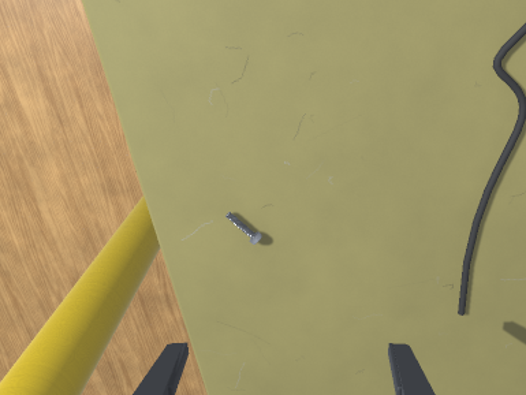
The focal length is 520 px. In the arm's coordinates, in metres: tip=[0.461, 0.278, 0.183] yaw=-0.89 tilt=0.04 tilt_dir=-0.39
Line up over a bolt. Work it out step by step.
Bolt: pixel (245, 228)
Where the gripper would land: (292, 188)
Gap right in the image ≈ -0.027 m
Gap up in the image ≈ -0.023 m
Image right, in the arm's axes = (cos(yaw), sin(yaw)) = (cos(-0.89), sin(-0.89)) = (0.629, -0.777)
Image up, in the arm's axes = (-sin(yaw), cos(yaw)) = (0.777, 0.629)
Move = gap right × image right + gap up × image up = -0.027 × (0.629, -0.777) + (-0.023) × (0.777, 0.629) = (-0.035, 0.007) m
Goal = tip + move = (0.461, 0.278) + (-0.035, 0.007) = (0.426, 0.285) m
Distance to move = √((-0.035)² + 0.007²) = 0.036 m
Lined up already (within 0.02 m)? 0.036 ≥ 0.02, so no
